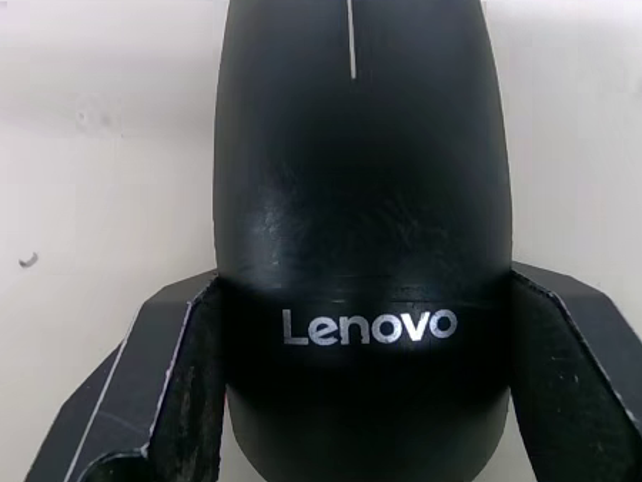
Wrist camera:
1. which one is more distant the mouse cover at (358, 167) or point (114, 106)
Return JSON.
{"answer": "point (114, 106)"}
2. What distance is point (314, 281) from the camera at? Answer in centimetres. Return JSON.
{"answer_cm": 8.2}
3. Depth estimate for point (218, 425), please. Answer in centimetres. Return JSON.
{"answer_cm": 8.2}
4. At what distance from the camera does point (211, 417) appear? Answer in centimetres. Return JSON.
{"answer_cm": 7.8}
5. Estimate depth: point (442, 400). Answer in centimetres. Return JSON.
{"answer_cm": 8.1}
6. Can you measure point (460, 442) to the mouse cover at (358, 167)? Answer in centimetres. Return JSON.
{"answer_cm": 4.5}
